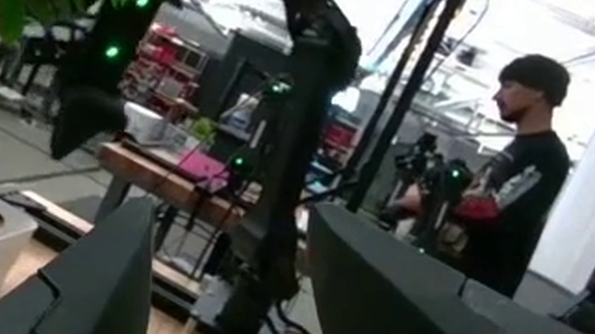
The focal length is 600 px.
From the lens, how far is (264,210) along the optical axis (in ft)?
2.572

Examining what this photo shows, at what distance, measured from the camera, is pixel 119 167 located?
2010 millimetres

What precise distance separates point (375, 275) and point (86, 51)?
55.8 centimetres

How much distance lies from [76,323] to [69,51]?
1.868 feet

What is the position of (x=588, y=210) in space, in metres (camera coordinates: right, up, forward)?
(2.046, -0.299, 4.757)

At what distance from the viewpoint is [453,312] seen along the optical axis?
71mm

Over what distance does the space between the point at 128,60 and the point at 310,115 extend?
0.247 meters

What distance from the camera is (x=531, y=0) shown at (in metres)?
4.838

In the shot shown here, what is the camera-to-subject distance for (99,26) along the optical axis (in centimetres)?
57.3

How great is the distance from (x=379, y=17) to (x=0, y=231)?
5024 millimetres

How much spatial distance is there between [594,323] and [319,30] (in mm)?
475

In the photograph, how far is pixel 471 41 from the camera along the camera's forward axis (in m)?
4.914

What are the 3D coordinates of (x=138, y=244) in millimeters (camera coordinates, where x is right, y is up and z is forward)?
(-23, -11, 84)

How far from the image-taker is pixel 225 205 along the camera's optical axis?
2.052 meters

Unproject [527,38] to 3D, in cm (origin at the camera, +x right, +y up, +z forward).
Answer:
(172.1, 99.4, 489.5)

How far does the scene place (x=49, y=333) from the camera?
0.192ft

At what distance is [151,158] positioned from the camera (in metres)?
2.161
